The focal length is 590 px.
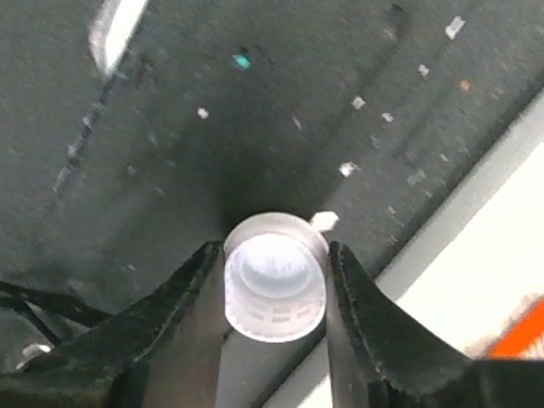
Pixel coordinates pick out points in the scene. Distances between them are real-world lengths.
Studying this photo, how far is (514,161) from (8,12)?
12.2 centimetres

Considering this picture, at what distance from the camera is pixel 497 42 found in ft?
0.436

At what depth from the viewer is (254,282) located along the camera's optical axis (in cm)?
14.7

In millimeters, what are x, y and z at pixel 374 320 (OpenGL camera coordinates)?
(16, -18, -92)

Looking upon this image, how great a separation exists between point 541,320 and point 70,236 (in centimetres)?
13.0

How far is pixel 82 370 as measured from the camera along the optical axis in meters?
0.072

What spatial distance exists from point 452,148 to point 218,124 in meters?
0.059

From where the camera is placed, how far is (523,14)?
0.428 feet

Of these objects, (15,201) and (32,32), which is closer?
(32,32)

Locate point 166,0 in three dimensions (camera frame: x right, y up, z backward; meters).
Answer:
(-0.022, 0.043, -0.122)

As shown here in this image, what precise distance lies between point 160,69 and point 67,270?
0.066 metres

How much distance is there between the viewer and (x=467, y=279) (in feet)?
0.531

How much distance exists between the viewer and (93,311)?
172 mm

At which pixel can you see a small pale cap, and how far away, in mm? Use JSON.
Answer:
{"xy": [274, 277], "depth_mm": 145}

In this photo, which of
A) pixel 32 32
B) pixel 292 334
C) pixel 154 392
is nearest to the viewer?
pixel 154 392

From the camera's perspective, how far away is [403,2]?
0.398 ft

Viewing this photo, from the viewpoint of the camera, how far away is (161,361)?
7.8 centimetres

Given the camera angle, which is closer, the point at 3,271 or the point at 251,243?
the point at 251,243
